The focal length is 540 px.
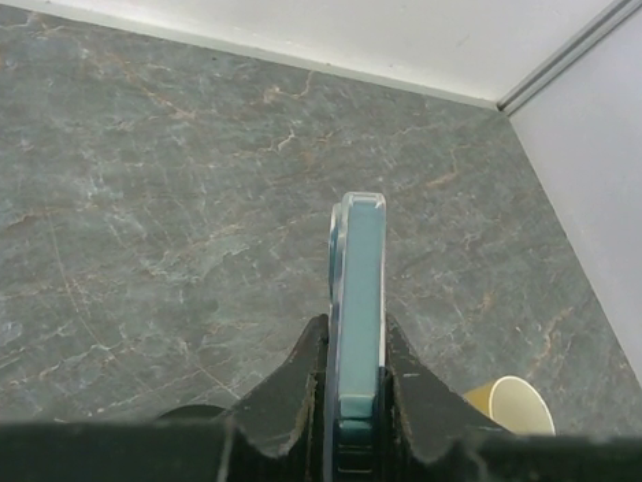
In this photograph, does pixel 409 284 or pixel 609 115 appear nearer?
pixel 409 284

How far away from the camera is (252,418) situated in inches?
3.16

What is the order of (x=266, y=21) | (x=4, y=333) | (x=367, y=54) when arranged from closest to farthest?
(x=4, y=333) → (x=266, y=21) → (x=367, y=54)

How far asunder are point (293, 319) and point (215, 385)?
0.323 feet

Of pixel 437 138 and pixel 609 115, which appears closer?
pixel 437 138

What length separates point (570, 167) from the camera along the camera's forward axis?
87.8cm

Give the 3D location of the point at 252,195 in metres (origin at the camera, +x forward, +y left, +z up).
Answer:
(0.539, 0.067, 0.045)

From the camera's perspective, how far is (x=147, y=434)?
3.5cm

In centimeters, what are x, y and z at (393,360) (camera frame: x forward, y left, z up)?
(10.7, -1.5, -2.4)

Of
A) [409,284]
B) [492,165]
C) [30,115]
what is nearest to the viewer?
[30,115]

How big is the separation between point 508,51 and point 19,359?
785 millimetres

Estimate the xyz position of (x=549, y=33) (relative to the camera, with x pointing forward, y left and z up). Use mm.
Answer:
(828, -361, 328)

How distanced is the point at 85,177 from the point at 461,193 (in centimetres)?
47.9

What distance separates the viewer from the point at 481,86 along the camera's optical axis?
2.961 feet

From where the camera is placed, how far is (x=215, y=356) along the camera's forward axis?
1.437ft

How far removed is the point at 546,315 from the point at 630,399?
181 mm

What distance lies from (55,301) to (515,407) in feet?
1.261

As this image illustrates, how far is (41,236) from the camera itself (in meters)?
0.414

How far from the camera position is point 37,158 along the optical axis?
443mm

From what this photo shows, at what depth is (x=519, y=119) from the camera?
37.50 inches

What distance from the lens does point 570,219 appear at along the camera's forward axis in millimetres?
868

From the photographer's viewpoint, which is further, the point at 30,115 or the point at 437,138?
the point at 437,138

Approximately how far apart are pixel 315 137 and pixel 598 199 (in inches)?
19.91
